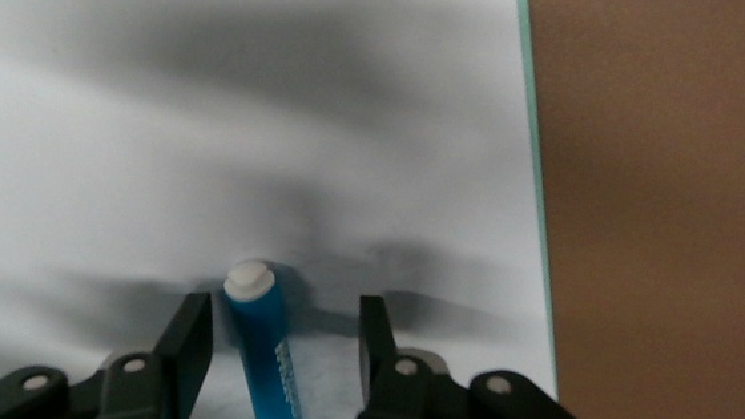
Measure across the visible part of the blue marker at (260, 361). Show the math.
True span ≈ 1.4 cm
Endpoints: (243, 366), (289, 354)
Apparent span = √((289 − 243)² + (366 − 354)²) = 48 px
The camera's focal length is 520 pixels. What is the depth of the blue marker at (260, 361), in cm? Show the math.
Depth = focal length × true span ÷ apparent span = 520 × 1.4 ÷ 48 = 15.2 cm
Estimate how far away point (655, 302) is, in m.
0.169
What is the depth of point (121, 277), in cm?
16.1
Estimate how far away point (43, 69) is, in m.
0.142
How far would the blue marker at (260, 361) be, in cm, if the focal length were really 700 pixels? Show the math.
Depth = focal length × true span ÷ apparent span = 700 × 1.4 ÷ 48 = 20.4 cm
